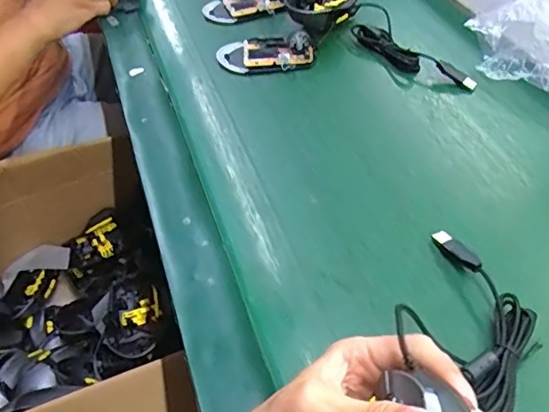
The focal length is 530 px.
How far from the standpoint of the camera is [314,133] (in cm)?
52.5

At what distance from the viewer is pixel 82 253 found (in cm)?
80.3

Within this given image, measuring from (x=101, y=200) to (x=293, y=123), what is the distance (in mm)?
376

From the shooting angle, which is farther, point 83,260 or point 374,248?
point 83,260

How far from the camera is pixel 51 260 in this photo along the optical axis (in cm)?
79.4

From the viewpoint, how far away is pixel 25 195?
2.434 feet

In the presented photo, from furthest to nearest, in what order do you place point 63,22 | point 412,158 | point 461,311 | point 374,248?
point 63,22, point 412,158, point 374,248, point 461,311

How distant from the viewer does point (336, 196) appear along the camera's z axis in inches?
18.58

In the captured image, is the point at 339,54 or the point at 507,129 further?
the point at 339,54

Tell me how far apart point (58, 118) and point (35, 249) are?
21.0cm

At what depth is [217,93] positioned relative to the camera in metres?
0.58

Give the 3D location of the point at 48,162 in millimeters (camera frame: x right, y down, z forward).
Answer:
(-311, -59, 731)

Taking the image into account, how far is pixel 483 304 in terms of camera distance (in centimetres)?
39.6

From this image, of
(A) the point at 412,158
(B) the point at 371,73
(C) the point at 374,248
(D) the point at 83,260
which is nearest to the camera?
(C) the point at 374,248

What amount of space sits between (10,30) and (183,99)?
0.23m

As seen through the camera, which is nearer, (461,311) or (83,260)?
(461,311)

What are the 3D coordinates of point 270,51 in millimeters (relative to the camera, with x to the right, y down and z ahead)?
(-5, -178, 612)

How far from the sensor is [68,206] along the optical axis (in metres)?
0.77

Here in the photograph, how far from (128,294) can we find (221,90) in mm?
259

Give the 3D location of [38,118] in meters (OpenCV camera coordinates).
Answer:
(-0.359, -0.133, 0.808)

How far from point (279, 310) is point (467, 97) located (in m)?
0.32

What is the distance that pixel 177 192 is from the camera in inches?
18.81

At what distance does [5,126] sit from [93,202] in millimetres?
167
